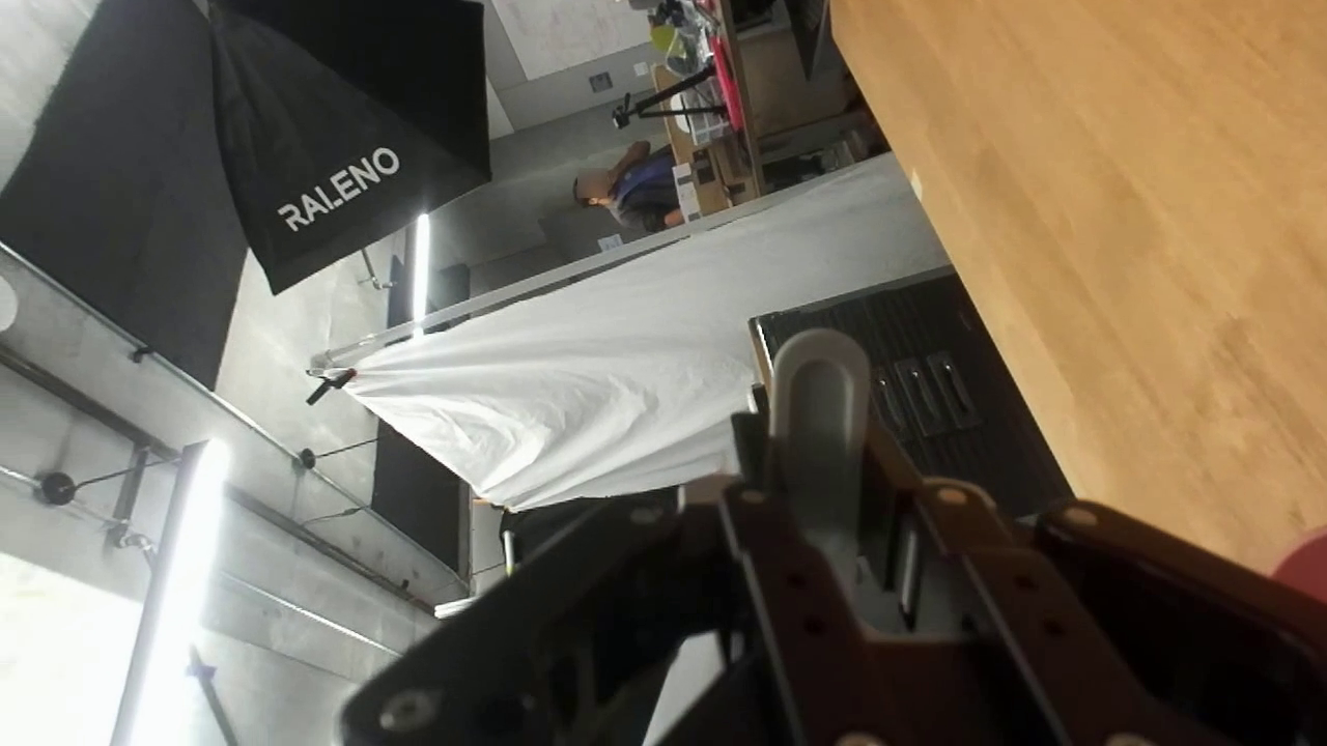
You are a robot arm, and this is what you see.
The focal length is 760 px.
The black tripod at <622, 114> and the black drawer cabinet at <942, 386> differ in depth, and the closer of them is the black drawer cabinet.
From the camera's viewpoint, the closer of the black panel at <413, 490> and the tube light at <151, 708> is the tube light.
